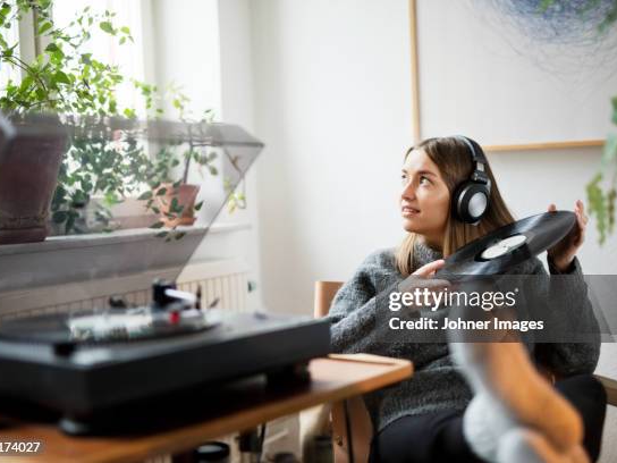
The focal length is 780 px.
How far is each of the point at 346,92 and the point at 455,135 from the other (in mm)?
493

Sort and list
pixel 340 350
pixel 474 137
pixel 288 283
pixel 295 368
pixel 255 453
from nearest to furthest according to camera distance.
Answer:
pixel 295 368
pixel 255 453
pixel 340 350
pixel 474 137
pixel 288 283

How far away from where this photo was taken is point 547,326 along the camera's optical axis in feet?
5.48

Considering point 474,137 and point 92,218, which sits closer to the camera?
point 92,218

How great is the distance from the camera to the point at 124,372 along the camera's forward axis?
0.77 m

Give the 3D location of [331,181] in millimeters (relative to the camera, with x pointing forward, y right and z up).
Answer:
(2330, 70, 152)

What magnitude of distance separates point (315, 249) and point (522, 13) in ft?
2.94

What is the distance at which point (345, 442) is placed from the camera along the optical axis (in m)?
1.48

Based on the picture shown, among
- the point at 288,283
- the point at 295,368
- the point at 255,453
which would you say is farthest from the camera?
the point at 288,283

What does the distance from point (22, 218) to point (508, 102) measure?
1315mm

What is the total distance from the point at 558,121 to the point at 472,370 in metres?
1.17

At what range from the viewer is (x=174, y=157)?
1.09 meters

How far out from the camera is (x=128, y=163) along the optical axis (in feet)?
3.52

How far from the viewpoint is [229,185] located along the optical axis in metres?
1.19

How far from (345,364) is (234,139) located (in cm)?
36

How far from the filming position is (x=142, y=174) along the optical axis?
1076 mm

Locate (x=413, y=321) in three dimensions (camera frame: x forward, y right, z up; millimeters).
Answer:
(1622, 220, -189)

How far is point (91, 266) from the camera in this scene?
1097 mm

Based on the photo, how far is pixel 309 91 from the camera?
2.36m

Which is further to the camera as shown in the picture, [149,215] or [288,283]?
[288,283]

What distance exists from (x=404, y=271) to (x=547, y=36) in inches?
28.9

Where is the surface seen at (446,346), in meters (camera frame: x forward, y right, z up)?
(1.63, 0.29, -0.24)

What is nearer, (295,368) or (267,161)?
(295,368)
